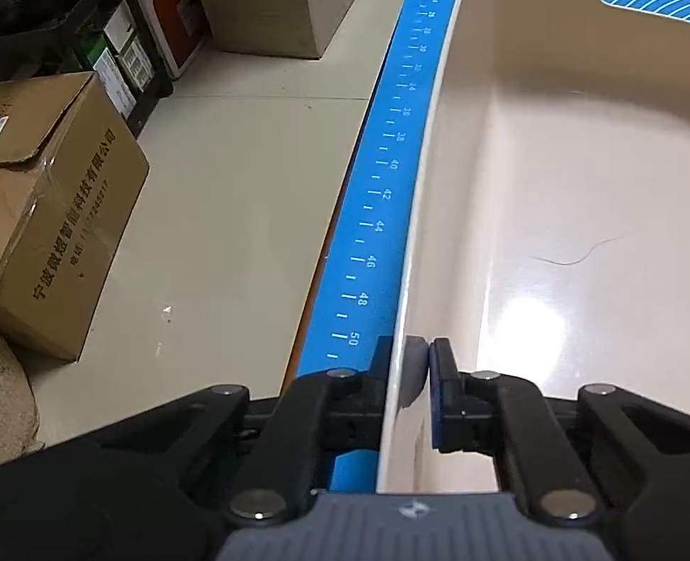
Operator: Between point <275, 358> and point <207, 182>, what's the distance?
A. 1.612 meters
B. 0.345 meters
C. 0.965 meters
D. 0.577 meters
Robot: B
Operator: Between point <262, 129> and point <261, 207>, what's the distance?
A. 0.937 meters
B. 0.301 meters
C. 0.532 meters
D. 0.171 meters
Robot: D
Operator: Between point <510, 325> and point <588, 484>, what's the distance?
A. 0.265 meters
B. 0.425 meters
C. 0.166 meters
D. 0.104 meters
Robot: C
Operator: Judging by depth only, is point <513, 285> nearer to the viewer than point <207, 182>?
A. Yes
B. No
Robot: A
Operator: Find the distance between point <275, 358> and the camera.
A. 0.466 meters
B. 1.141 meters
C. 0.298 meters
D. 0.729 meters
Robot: D
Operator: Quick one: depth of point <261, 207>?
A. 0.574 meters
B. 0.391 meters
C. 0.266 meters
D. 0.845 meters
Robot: D
